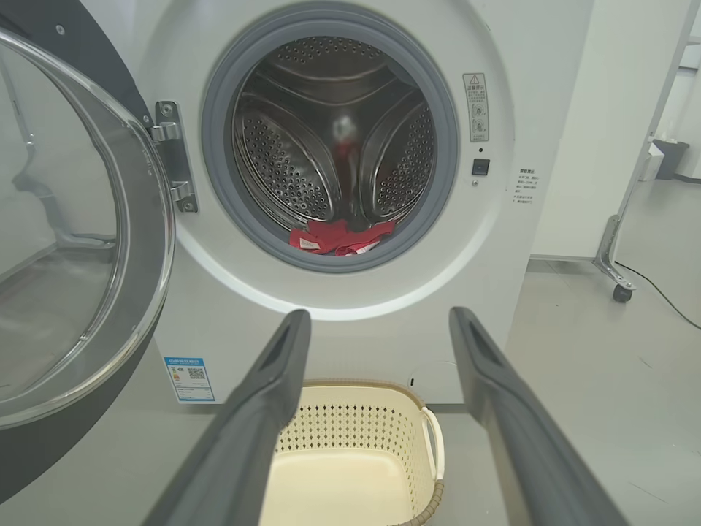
(1) Is the surface at x=326, y=412 less than 30 centimetres away from where the picture was taken?
Solution: no
(2) What depth does the camera see the surface at x=662, y=48 at? [centimeters] A rough figure will do. Spell it out.
Solution: eighty centimetres
(3) Could you estimate how far the surface at x=187, y=233 is from the camera? [centimeters] A rough figure will do. Spell it out.
Solution: forty-eight centimetres
